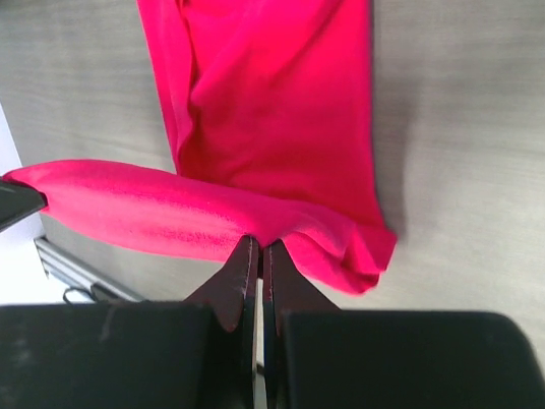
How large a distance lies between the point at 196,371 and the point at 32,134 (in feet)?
2.18

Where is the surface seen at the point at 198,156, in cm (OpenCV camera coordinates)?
(-6.4, -4.2, 34.3)

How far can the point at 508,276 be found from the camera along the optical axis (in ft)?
0.78

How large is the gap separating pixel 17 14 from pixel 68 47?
109 mm

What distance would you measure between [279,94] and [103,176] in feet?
0.42

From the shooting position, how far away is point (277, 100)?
0.900 ft

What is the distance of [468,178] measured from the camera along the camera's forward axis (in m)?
0.23

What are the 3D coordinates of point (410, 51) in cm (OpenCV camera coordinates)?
(7.7, -8.6, 22.1)

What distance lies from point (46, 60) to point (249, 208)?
0.45 m

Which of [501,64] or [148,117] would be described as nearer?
[501,64]

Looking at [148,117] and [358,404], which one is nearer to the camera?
[358,404]

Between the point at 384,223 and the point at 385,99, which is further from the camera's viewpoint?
the point at 384,223

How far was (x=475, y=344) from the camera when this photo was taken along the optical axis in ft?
0.11

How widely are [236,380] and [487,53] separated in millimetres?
208

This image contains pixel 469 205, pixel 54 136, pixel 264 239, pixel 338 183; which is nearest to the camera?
pixel 264 239

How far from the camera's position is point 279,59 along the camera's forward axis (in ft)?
0.84

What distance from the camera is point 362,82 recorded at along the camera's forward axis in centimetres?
23.6

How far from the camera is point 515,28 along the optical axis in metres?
0.19

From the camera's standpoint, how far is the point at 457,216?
244 millimetres

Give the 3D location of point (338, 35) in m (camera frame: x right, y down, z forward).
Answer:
(0.039, -0.100, 0.231)

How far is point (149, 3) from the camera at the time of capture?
12.50 inches

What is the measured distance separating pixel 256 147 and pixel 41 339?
0.28 m

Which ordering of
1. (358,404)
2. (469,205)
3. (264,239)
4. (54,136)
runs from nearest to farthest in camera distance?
(358,404) < (264,239) < (469,205) < (54,136)
